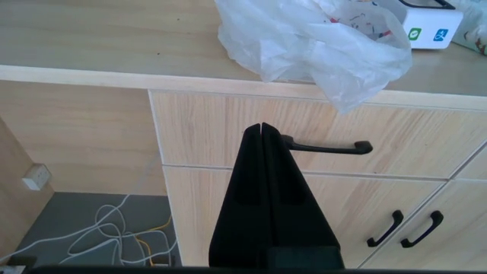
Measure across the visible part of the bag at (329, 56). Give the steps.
Real span ≈ 17.9 cm
Edge pixels: (230, 56), (411, 56)
Apparent span = 411 − 230 = 181 px
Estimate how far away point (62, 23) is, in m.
0.334
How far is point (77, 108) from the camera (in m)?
0.827
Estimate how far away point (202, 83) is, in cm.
26.2
